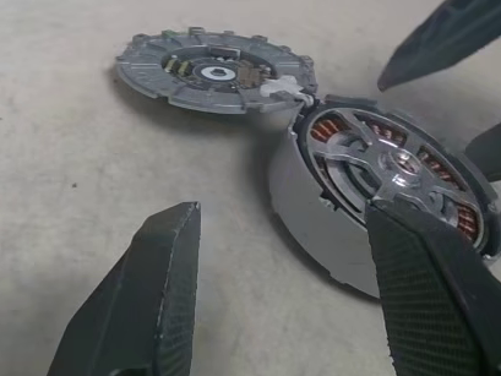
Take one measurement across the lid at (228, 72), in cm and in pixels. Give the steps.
Real size ≈ 8.6 cm
Edges: (117, 60), (315, 82)
Apparent size = √((315 − 117)² + (82 − 60)²) = 199 px
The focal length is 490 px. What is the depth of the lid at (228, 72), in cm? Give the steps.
Depth = focal length × real size / apparent size = 490 × 8.6 / 199 = 21.2 cm
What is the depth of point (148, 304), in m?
0.069
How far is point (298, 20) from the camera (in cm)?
32.3
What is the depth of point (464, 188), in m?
0.191
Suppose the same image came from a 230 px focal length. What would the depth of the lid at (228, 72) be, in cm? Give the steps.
Depth = focal length × real size / apparent size = 230 × 8.6 / 199 = 9.9 cm
